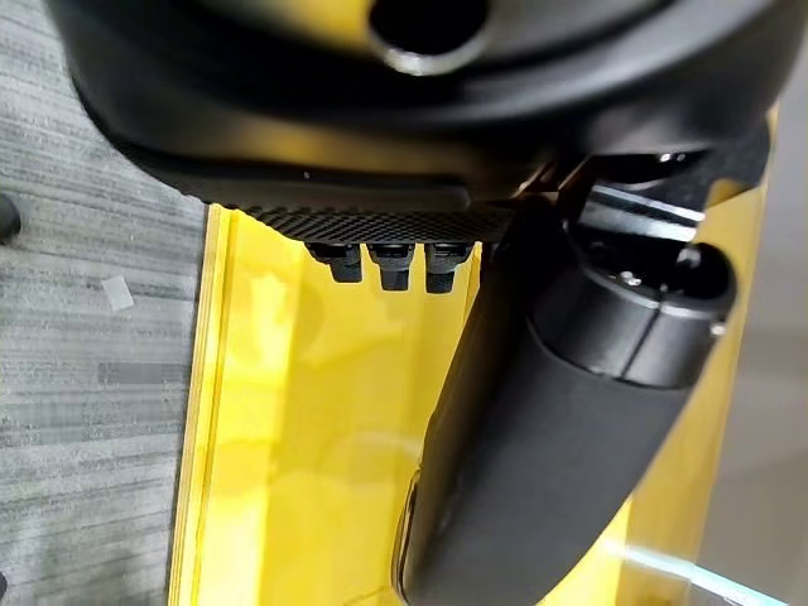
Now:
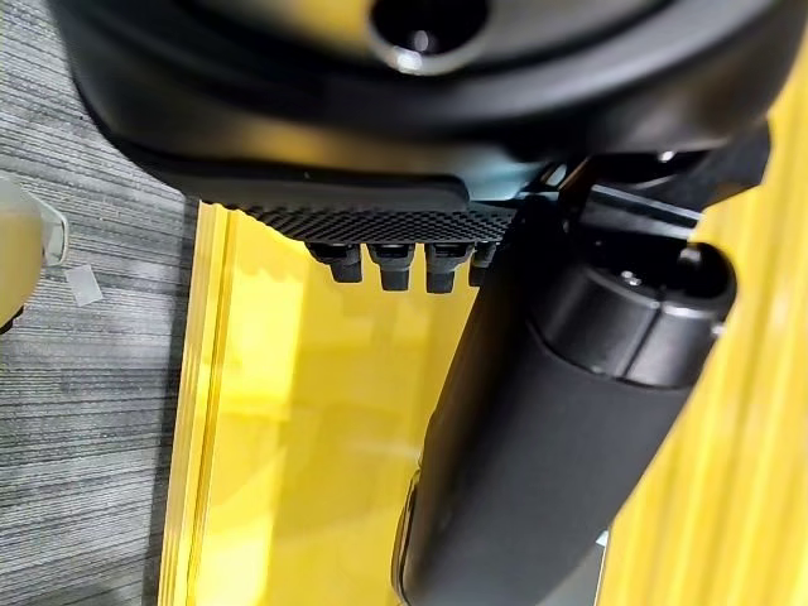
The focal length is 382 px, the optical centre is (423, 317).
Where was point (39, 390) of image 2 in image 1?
[81, 381]
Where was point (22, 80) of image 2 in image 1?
[65, 124]
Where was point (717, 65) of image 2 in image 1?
on the gripper
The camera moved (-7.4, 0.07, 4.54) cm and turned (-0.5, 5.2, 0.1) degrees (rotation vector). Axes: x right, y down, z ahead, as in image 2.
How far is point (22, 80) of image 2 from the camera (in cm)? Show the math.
Same point in image 1: (65, 124)
Lens distortion: too large to triangulate
Depth by eye ≈ 37.2 cm
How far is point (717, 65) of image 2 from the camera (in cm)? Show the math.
Same point in image 1: it moves with the camera, so can't triangulate
Depth by eye ≈ 3.7 cm
